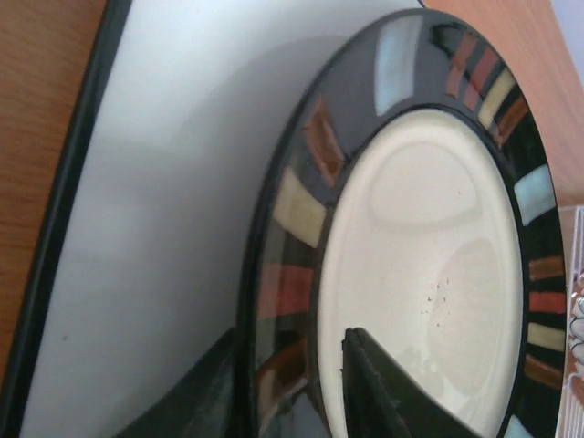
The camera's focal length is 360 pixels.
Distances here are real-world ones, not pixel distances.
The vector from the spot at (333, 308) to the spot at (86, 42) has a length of 3.8 in.
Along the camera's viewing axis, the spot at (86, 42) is 3.2 in out.
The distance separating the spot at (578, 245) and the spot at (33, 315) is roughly 17.6 in.
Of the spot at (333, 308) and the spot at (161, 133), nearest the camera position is the spot at (161, 133).
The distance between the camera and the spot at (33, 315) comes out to 2.9 in.
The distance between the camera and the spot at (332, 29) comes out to 5.2 in.
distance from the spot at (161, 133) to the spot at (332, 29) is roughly 3.2 in
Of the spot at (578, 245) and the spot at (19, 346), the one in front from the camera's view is the spot at (19, 346).
